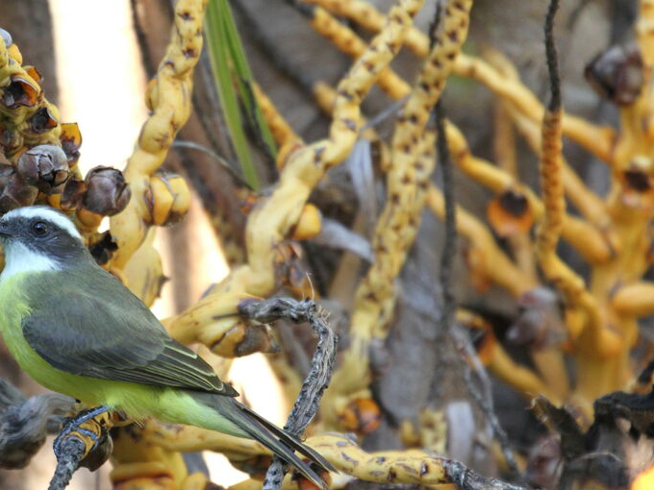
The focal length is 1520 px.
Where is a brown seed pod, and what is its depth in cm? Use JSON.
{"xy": [617, 74], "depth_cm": 68.2}
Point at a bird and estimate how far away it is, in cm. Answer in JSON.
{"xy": [109, 338], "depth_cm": 54.3}
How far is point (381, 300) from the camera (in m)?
0.63
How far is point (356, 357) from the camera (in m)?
0.62
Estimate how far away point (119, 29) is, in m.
0.66
